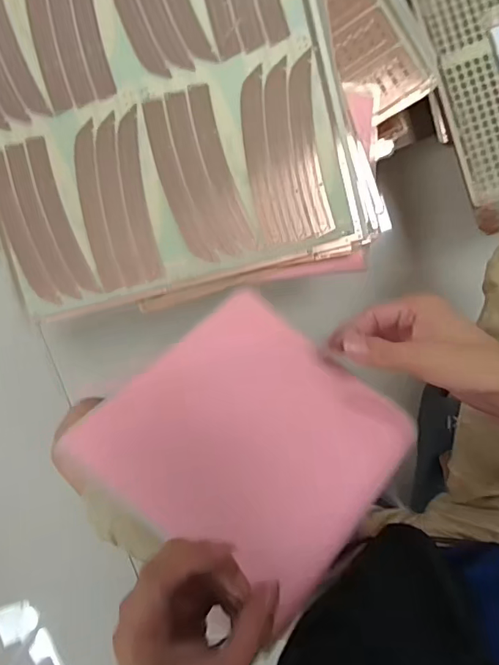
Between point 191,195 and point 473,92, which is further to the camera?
point 473,92

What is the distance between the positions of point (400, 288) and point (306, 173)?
38.7cm

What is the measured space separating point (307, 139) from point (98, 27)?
0.218 m

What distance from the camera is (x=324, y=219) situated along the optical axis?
1.408 feet

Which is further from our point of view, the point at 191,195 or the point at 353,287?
the point at 353,287

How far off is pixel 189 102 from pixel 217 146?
4.6 cm

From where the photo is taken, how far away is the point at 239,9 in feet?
1.380

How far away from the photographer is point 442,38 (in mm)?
518

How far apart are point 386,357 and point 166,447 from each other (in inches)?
7.43

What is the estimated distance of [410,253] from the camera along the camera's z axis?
0.762 metres

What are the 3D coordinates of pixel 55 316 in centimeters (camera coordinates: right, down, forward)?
(-19.2, -1.5, 47.4)

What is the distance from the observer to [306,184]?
42.9 centimetres

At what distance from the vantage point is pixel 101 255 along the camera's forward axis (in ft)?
1.515

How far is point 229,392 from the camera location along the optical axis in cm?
41.2

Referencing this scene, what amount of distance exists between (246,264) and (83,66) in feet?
0.776

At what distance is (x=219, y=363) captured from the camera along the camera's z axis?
413 mm

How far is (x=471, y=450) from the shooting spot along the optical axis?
1.540 ft

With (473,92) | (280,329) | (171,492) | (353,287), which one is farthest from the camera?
(353,287)

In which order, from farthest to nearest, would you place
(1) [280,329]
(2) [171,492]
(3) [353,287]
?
(3) [353,287]
(1) [280,329]
(2) [171,492]

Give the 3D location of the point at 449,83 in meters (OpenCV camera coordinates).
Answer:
(0.218, -0.272, 0.521)

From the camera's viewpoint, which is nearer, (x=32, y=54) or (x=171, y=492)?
(x=171, y=492)

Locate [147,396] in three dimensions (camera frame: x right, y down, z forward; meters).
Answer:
(-0.083, 0.052, 0.387)

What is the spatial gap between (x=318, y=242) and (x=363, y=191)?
71 mm
